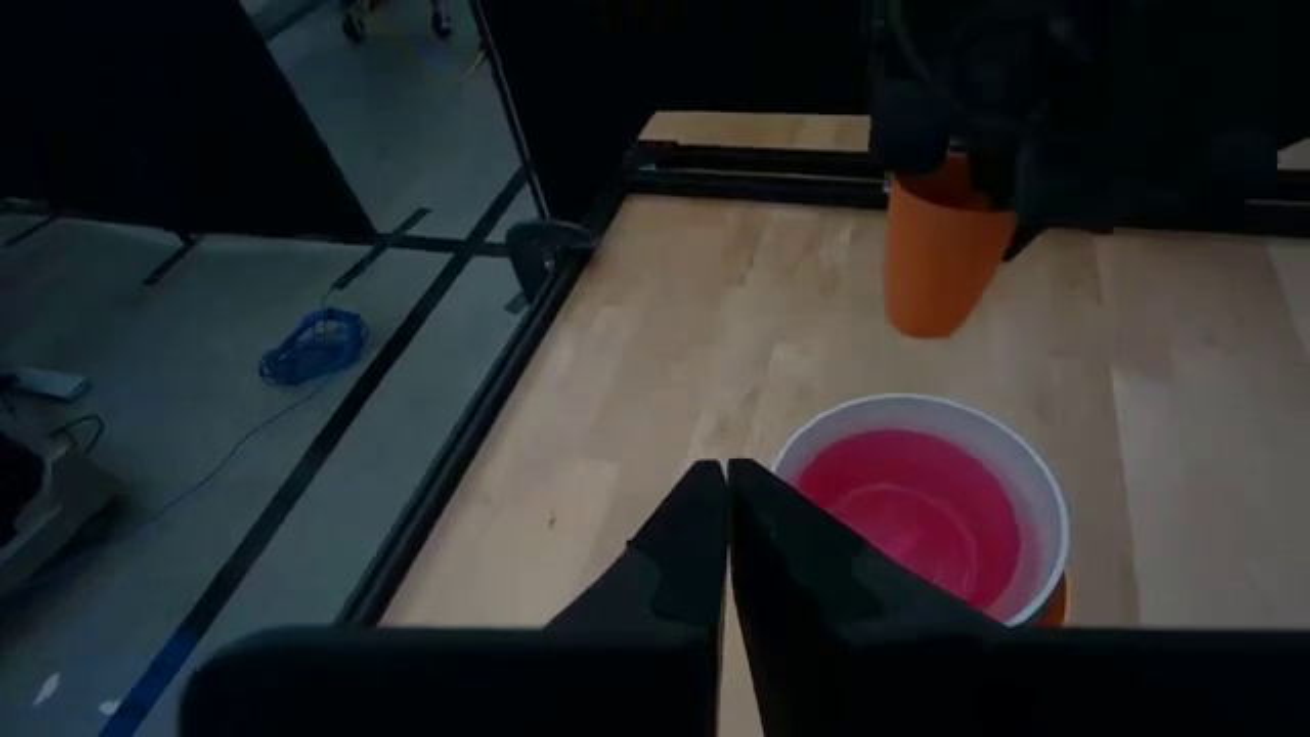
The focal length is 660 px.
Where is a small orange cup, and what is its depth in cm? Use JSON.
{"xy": [948, 234], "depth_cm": 38.5}
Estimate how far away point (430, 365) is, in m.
1.859
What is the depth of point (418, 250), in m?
2.264
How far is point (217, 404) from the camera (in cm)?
187.8
